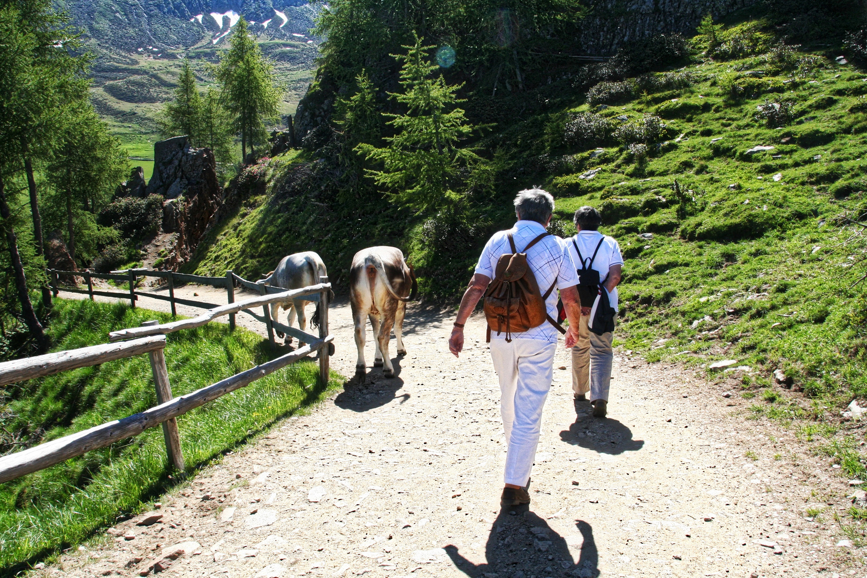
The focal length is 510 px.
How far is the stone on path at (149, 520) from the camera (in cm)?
418.0
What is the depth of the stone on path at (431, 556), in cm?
351.8
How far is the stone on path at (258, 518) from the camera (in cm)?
413.3
